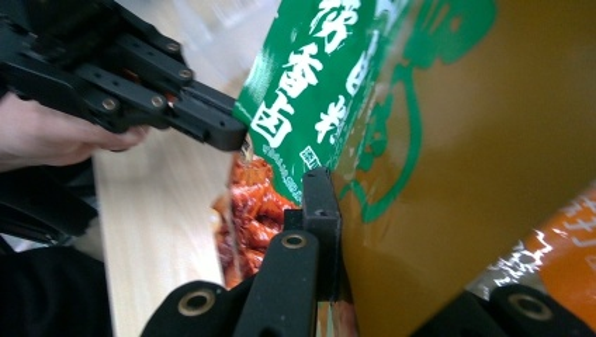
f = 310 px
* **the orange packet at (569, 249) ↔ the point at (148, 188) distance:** 29.2cm
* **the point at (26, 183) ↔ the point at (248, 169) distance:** 47.4cm
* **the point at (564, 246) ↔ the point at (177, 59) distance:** 21.6cm
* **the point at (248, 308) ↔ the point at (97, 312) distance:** 33.2cm
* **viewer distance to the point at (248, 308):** 5.3cm
